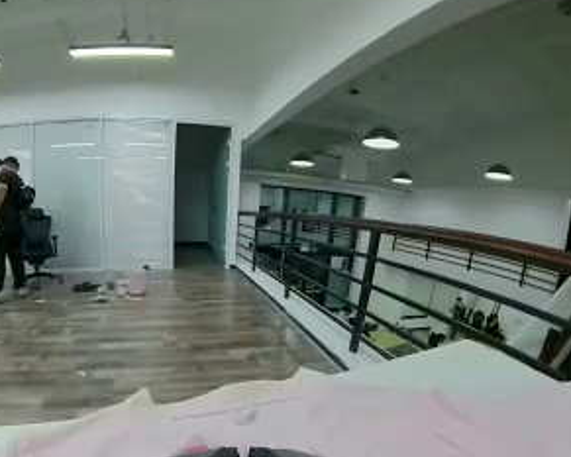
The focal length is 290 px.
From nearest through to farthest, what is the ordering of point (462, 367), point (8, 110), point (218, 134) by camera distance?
point (462, 367)
point (8, 110)
point (218, 134)

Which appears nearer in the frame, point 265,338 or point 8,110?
point 265,338

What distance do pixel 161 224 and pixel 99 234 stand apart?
97.6 cm

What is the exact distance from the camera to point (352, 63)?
2.288m

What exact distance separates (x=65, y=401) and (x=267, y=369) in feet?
3.918

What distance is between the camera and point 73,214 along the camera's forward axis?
381.0 cm

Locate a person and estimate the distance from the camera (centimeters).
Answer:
[6, 226], 246.5 centimeters

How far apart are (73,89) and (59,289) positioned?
297.0cm

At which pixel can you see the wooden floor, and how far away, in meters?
(83, 334), 1.862 meters

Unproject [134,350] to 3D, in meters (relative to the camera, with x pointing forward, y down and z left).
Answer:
(1.743, 0.806, 1.039)

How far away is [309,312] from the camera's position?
2.594m

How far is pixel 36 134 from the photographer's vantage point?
11.662ft

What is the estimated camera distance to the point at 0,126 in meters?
3.292

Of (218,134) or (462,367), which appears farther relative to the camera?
(218,134)

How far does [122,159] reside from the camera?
414.6cm

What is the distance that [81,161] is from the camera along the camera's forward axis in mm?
3871

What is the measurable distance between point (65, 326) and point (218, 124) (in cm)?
367.6

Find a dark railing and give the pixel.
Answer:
(397, 275)

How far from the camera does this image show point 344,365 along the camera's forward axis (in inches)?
68.93

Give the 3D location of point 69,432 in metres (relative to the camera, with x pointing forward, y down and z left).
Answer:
(0.178, 0.174, 0.192)
